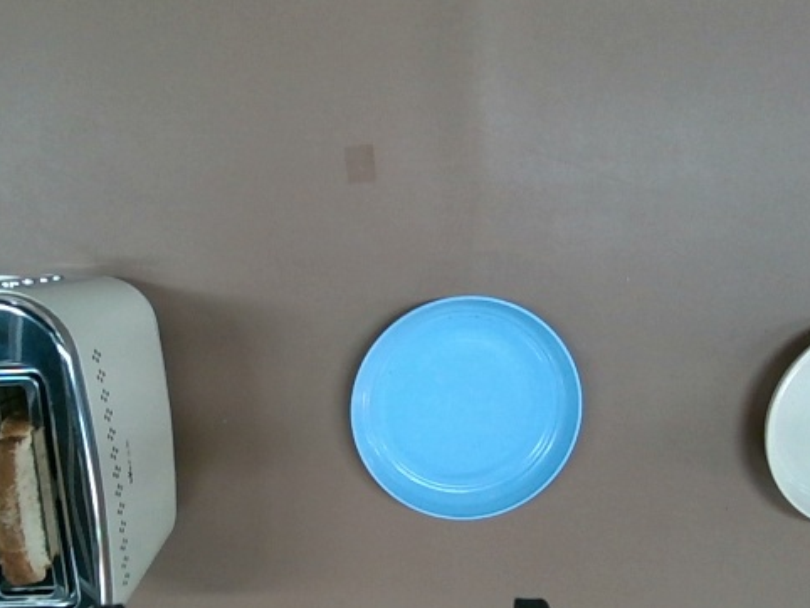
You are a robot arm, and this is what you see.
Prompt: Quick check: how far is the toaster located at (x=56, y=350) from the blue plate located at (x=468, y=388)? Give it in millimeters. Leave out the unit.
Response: 331

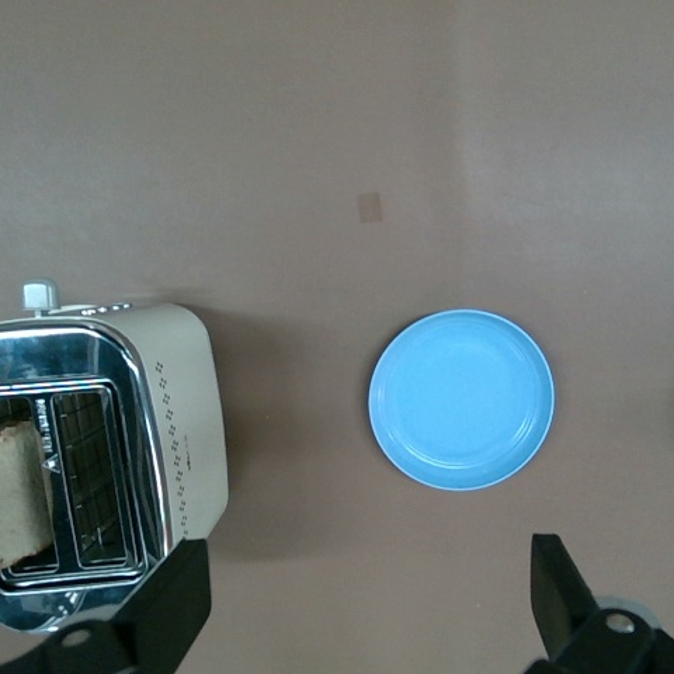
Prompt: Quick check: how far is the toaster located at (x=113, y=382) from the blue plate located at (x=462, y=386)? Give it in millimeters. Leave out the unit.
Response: 338

